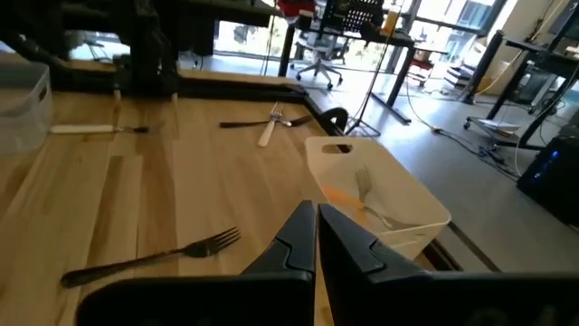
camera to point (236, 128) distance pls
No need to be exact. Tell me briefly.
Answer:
Approximately 589 mm.
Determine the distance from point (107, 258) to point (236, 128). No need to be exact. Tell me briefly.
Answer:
340 mm
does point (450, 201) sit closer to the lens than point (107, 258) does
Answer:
no
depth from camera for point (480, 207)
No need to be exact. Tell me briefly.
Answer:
That's 2153 mm.
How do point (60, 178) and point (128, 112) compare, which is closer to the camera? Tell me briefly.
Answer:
The nearer one is point (60, 178).
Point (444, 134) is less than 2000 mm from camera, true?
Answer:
no
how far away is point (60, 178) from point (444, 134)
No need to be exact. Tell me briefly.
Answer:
About 3408 mm.
